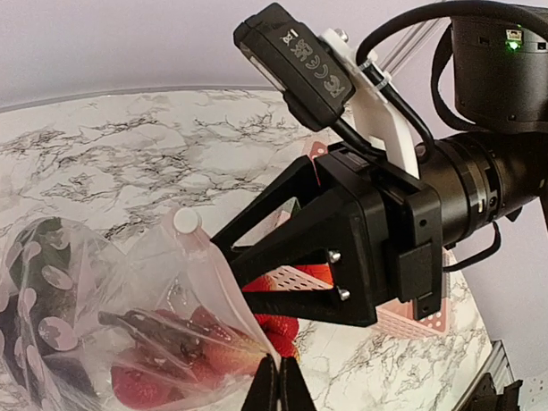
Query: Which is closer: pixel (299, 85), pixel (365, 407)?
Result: pixel (299, 85)
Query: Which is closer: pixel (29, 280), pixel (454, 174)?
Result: pixel (454, 174)
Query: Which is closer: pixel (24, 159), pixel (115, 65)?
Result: pixel (24, 159)
